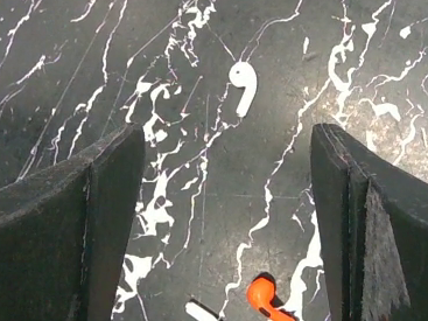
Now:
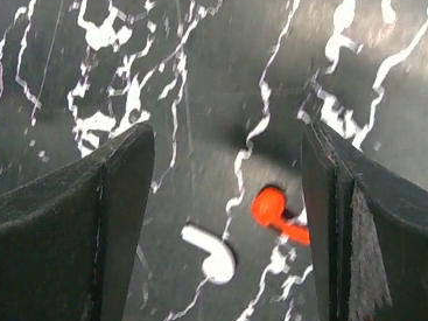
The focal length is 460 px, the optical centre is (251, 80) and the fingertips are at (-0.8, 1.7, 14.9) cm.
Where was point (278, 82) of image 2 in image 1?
[279, 189]
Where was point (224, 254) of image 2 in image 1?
out of view
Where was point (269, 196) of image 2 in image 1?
[262, 284]
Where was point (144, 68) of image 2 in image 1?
[173, 164]
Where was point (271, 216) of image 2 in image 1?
[262, 301]
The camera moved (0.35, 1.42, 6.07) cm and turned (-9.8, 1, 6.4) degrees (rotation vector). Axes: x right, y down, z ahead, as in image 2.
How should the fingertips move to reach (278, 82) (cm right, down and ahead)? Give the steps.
In image 1: (279, 189)
Lens distortion: small
Without the rotation = (279, 189) rotated by (9.8, -1, -6.4) degrees = (278, 105)
Shift in y = 105 − 82 = 23 px
Pixels from centre = 105 − 80 = 25 px
Depth = (focal length × move down − pixels from centre × move ahead) ÷ shift = (460 × 1.42 − 25 × 6.07) ÷ 23 = (653.2 − 151.75) ÷ 23 = 501.45 ÷ 23 = 21.8 cm
Right of the camera = (x − centre x) × depth ÷ focal length = (278 − 251) × 21.8 ÷ 460 = 1.3 cm
Down from the camera = (y − centre y) × depth ÷ focal length = (82 − 80) × 21.8 ÷ 460 = 0.1 cm
From the fingertips = (right, down, depth) − fingertips = (1.3, 0.1, 21.8) − (-0.8, 1.7, 14.9) = (2.1, -1.6, 6.9) cm
Between the fingers? no
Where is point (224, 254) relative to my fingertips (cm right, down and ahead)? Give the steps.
In image 1: out of view, so can't triangulate
Estimated depth ≈ 22.5 cm
Right of the camera = (x − centre x) × depth ÷ focal length = (224 − 251) × 22.5 ÷ 460 = -1.3 cm
Down from the camera = (y − centre y) × depth ÷ focal length = (254 − 80) × 22.5 ÷ 460 = 8.5 cm
From the fingertips = (right, down, depth) − fingertips = (-1.3, 8.5, 22.5) − (-0.8, 1.7, 14.9) = (-0.5, 6.8, 7.6) cm
Between the fingers? no
